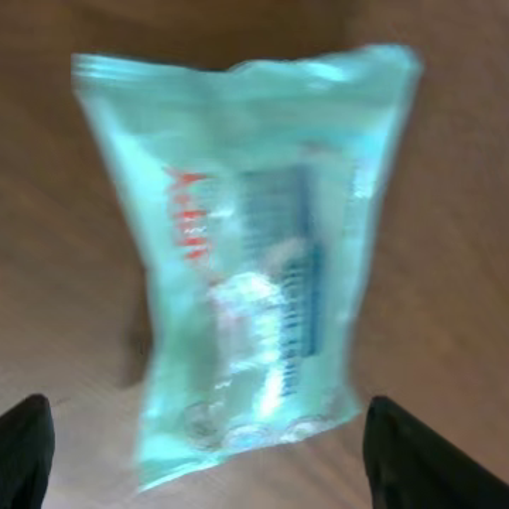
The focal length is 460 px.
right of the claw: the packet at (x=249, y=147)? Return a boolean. True
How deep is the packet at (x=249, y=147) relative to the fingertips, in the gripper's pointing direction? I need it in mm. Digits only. 38
